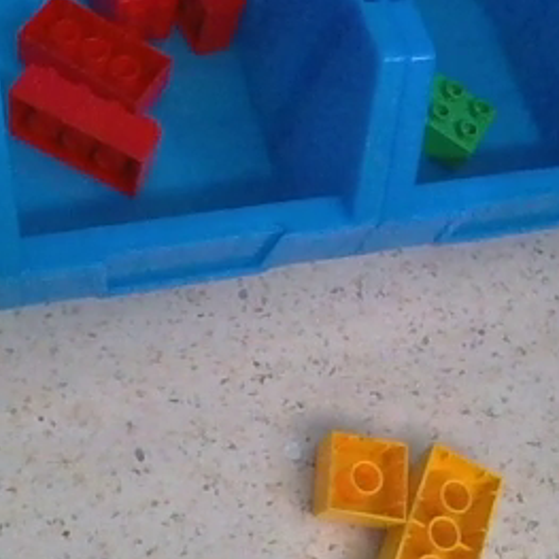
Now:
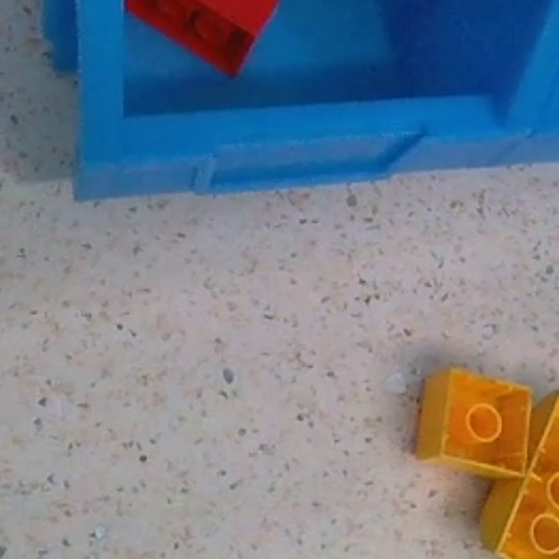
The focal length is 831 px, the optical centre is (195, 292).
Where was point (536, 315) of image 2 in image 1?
[416, 381]
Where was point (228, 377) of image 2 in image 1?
[140, 455]
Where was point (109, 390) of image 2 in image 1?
[33, 474]
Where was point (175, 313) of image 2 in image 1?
[90, 403]
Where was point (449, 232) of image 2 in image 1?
[332, 315]
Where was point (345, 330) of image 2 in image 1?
[243, 407]
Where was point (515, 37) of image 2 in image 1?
[350, 147]
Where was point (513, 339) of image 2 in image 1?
[396, 403]
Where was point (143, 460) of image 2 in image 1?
[66, 534]
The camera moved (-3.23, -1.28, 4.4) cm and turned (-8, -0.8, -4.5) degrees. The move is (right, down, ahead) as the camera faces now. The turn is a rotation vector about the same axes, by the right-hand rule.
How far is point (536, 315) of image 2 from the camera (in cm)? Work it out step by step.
Match in image 1: (416, 381)
Lens distortion: small
Without the rotation = (416, 381) rotated by (8, 0.8, 4.5) degrees = (424, 282)
Shift in x = 424 - 536 = -112 px
Pixels from centre = 424 - 195 = 229 px
Depth = (focal length * move right - pixels from centre * move ahead) / shift = (831 * (-3.23) - 229 * 4.4) / (-112) = (-2684.13 - 1007.6) / (-112) = -3691.73 / (-112) = 33.0 cm
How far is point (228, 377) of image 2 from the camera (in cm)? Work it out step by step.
Match in image 1: (140, 455)
Lens distortion: small
Without the rotation = (140, 455) rotated by (8, 0.8, 4.5) degrees = (145, 333)
Shift in x = 145 - 228 = -83 px
Pixels from centre = 145 - 195 = -50 px
Depth = (focal length * move right - pixels from centre * move ahead) / shift = (831 * (-3.23) - (-50) * 4.4) / (-83) = (-2684.13 - (-220)) / (-83) = -2464.13 / (-83) = 29.7 cm
